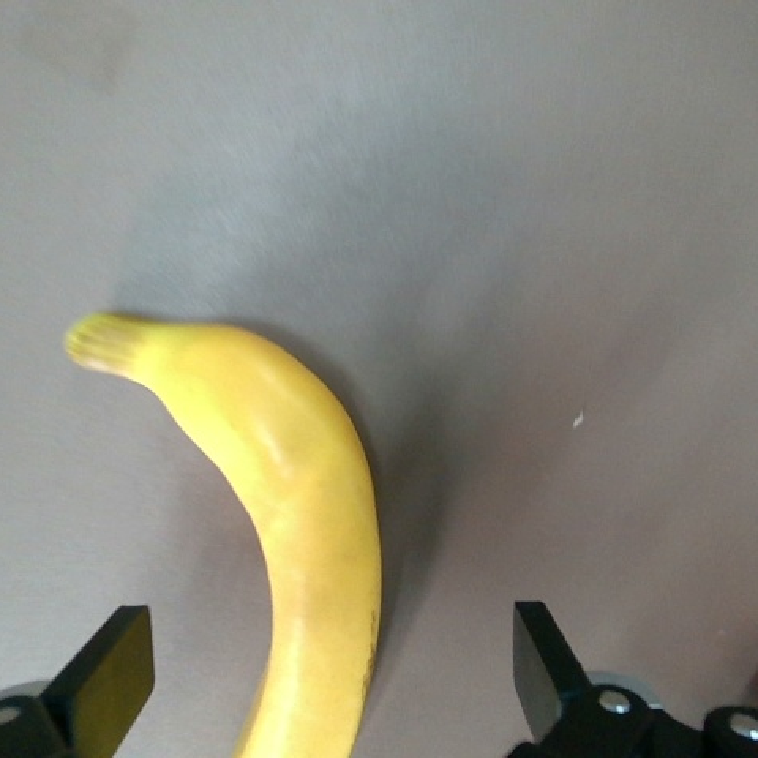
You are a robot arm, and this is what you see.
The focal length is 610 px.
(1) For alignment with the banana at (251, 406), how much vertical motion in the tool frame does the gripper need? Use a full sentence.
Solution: In the wrist camera image, the vertical offset of the banana at (251, 406) from the gripper's pointing line is 5.6 cm up.
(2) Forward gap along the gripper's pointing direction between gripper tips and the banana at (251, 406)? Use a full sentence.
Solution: Along the gripper's pointing direction, the banana at (251, 406) lies ahead of the fingertips by 0.6 cm.
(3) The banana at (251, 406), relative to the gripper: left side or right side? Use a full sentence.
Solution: The banana at (251, 406) lies to the gripper's left.
